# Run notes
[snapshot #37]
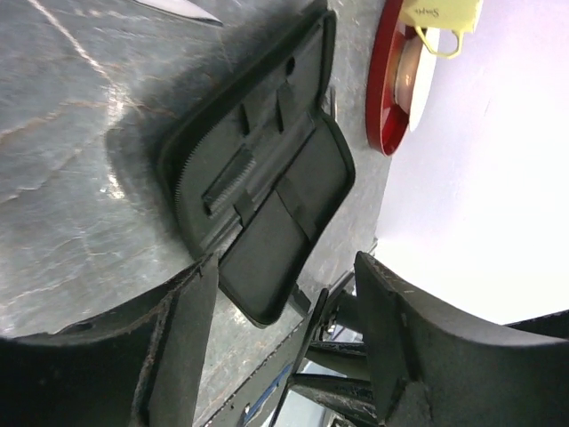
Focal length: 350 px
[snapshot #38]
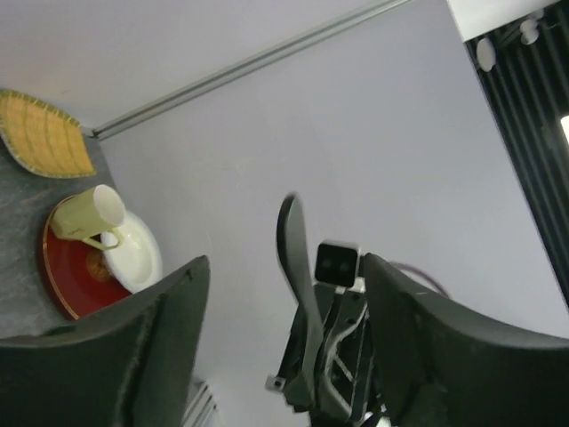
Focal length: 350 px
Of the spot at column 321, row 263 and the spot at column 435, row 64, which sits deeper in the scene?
My answer is the spot at column 435, row 64.
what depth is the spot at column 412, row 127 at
Maybe 84.1 centimeters.
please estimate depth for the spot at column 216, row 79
Roughly 87.4 centimeters from the viewpoint.
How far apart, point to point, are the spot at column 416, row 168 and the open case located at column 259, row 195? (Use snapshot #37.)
62.9 centimeters
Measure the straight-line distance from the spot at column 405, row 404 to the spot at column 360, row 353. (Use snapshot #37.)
~8.5 centimeters
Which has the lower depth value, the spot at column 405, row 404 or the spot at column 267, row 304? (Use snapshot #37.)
The spot at column 405, row 404 is nearer.
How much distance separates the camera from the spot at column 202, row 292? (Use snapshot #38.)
Close to 13.0 centimeters.
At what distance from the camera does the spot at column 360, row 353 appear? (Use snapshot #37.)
Estimated at 16.1 centimeters.
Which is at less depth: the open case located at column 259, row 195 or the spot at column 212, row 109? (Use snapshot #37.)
The spot at column 212, row 109 is closer.
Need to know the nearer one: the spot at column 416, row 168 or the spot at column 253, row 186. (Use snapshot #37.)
The spot at column 253, row 186 is closest.
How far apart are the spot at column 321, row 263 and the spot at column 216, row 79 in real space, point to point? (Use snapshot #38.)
~68.7 centimeters
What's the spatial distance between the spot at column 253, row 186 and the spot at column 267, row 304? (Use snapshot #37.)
It comes to 11.0 centimeters.
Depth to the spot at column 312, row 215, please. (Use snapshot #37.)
Looks like 36.4 centimeters.
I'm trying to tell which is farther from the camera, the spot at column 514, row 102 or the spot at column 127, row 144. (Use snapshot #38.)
The spot at column 514, row 102 is the more distant one.
